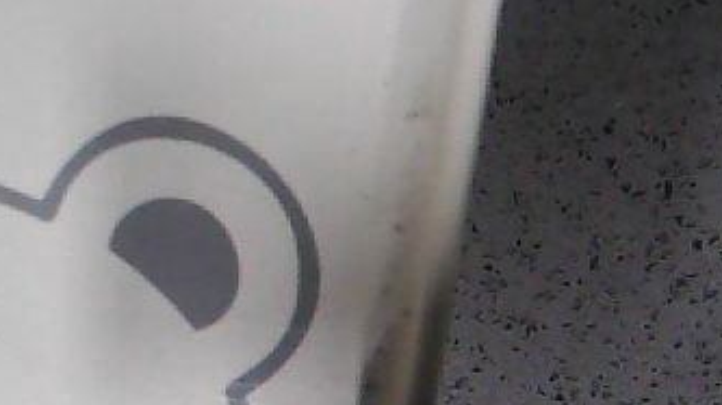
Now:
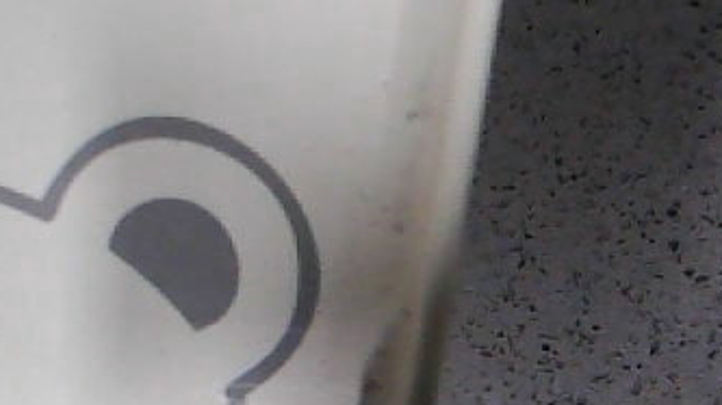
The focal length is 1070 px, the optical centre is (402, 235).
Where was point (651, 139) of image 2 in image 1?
[585, 60]
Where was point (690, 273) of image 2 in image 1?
[626, 191]
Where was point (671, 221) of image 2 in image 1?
[606, 140]
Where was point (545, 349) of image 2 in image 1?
[487, 271]
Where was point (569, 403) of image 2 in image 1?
[511, 323]
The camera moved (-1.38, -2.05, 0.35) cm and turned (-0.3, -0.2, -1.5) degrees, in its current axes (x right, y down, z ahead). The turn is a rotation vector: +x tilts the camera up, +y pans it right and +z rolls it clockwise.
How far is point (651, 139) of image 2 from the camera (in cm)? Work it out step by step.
Same point in image 1: (585, 60)
Lens distortion: small
Corrected for the turn = (585, 60) rotated by (0.3, 0.2, 1.5) degrees = (594, 59)
Parallax in y = 59 - 139 = -80 px
Pixels from centre = 59 - 235 = -176 px
Depth = (focal length * move down - pixels from centre * move ahead) / parallax = (1070 * (-2.05) - (-176) * 0.35) / (-80) = (-2193.5 - (-61.6)) / (-80) = -2131.9 / (-80) = 26.6 cm
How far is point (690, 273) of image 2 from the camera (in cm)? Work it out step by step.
Same point in image 1: (626, 191)
Lens distortion: small
Corrected for the turn = (626, 191) rotated by (0.3, 0.2, 1.5) degrees = (631, 191)
Parallax in y = 191 - 273 = -82 px
Pixels from centre = 191 - 235 = -44 px
Depth = (focal length * move down - pixels from centre * move ahead) / parallax = (1070 * (-2.05) - (-44) * 0.35) / (-82) = (-2193.5 - (-15.4)) / (-82) = -2178.1 / (-82) = 26.6 cm
